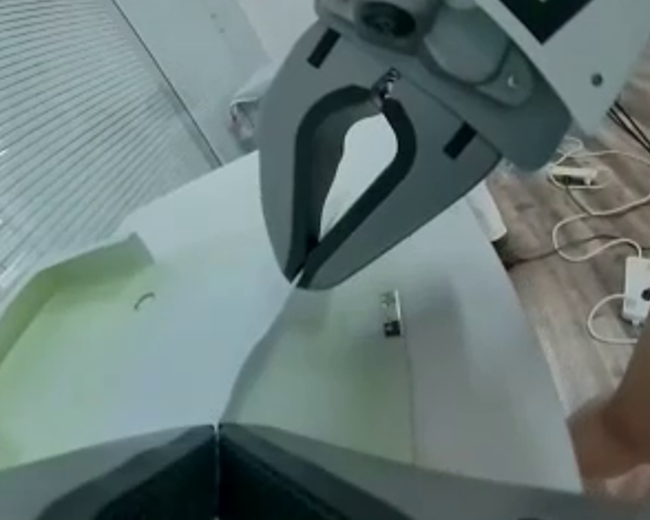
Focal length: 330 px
In terms of depth, which comes first from the camera: the spot at <215, 136> or the spot at <430, 501>? -> the spot at <430, 501>
Where along the depth axis is the spot at <432, 87>, counting from the camera in centimetres? -> approximately 11.9 cm
In this picture, how far from the camera is the spot at <182, 127> in centimetres? -> approximately 108.4 cm
Which one is more in the foreground, the spot at <162, 138> or the spot at <208, 505>? -> the spot at <208, 505>
What depth would a depth sensor at the camera report for the spot at <195, 133> in centimetres? -> approximately 116.9 cm
